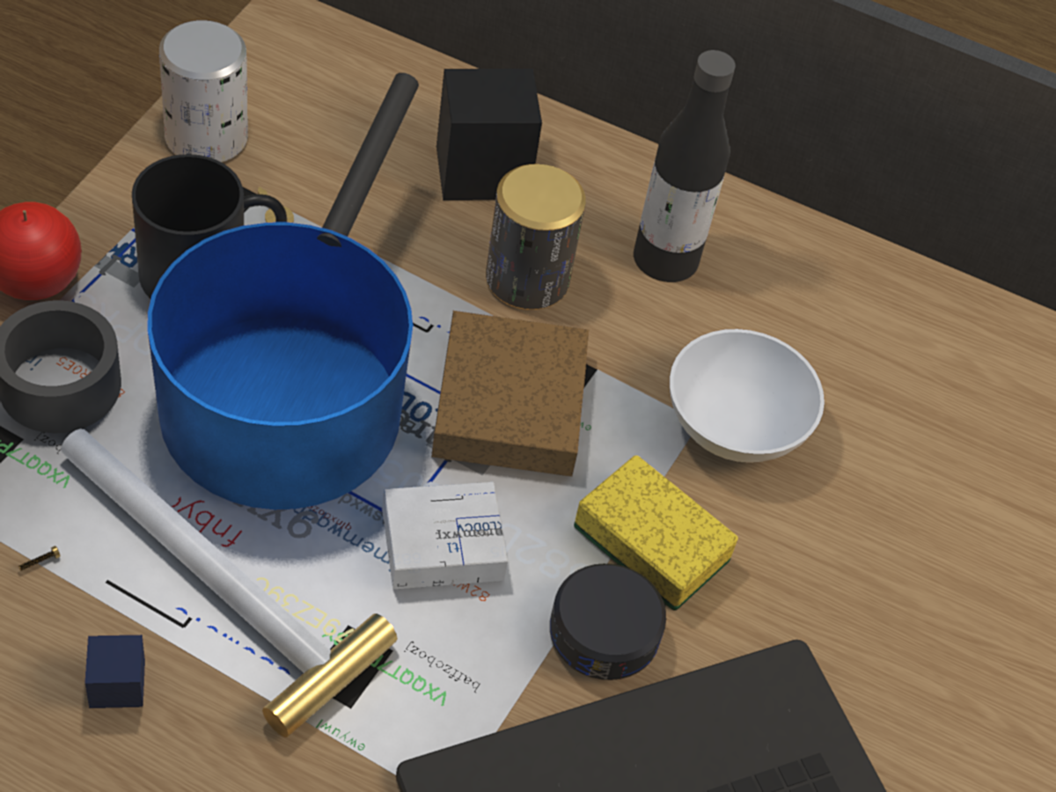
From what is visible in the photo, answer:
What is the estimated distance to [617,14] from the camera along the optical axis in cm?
176.1

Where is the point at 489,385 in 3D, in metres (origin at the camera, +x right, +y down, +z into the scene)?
(-0.031, -0.009, 1.459)

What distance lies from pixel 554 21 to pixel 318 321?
1.542 ft

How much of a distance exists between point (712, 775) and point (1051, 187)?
2.287 ft

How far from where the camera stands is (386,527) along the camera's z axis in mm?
1388

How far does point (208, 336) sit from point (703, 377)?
1.357 feet

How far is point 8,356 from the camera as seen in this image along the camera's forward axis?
142.7cm

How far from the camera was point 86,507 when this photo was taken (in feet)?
4.548

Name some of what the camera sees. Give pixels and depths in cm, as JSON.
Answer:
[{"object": "bottle", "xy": [686, 177], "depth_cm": 149.1}, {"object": "can", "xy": [204, 90], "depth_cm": 154.1}]

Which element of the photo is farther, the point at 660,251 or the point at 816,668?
the point at 660,251

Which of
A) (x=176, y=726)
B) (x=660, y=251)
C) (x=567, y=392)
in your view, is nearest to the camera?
(x=176, y=726)

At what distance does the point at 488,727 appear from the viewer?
131.2 cm

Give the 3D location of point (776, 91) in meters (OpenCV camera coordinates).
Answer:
(0.240, -0.293, 1.740)

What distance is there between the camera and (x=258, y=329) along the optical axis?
150.5 centimetres

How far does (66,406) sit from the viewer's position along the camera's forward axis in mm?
1400

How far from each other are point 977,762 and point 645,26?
787 millimetres

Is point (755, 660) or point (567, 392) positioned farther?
point (567, 392)

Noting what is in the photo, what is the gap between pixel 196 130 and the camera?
62.17 inches
